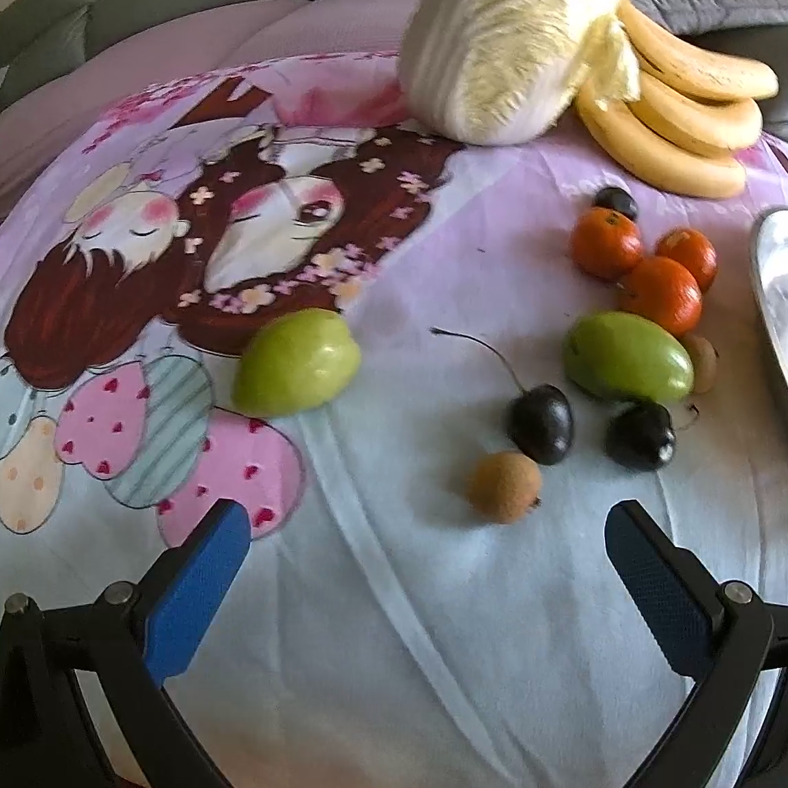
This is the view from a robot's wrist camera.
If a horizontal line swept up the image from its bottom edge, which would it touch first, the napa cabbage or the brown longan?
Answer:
the brown longan
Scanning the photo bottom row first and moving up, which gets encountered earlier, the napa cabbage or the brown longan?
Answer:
the brown longan
